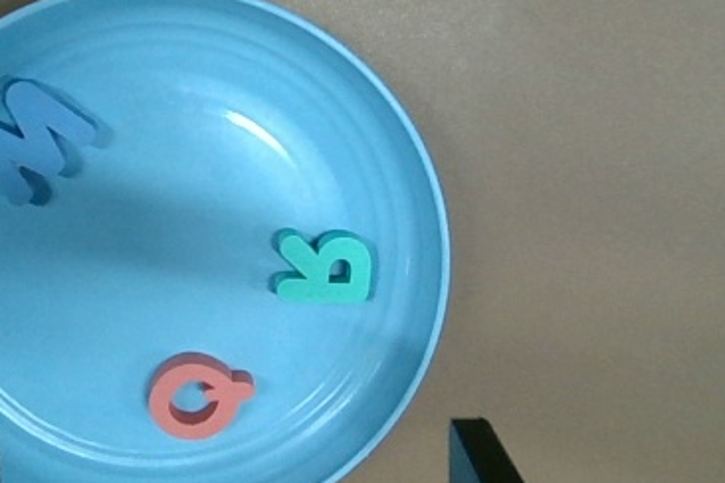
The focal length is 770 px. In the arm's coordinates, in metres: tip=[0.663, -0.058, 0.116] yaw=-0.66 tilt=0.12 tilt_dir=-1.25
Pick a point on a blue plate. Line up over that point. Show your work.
Blue plate: pixel (26, 291)
Going straight down, the gripper lands at: (209, 258)
Offset right in the picture ≈ -0.065 m
Offset up in the picture ≈ -0.009 m
Picture right, in the arm's axes = (cos(yaw), sin(yaw)) = (cos(-0.66), sin(-0.66)) = (0.790, -0.613)
Picture up, in the arm's axes = (-sin(yaw), cos(yaw)) = (0.613, 0.790)
Move = offset right × picture right + offset up × picture up = -0.065 × (0.790, -0.613) + (-0.009) × (0.613, 0.790) = (-0.057, 0.033) m
Target = tip + move = (0.663, -0.058) + (-0.057, 0.033) = (0.606, -0.025) m
Distance to move = √((-0.057)² + 0.033²) = 0.066 m
Lined up before moving (within 0.02 m)? 0.066 ≥ 0.02, so no
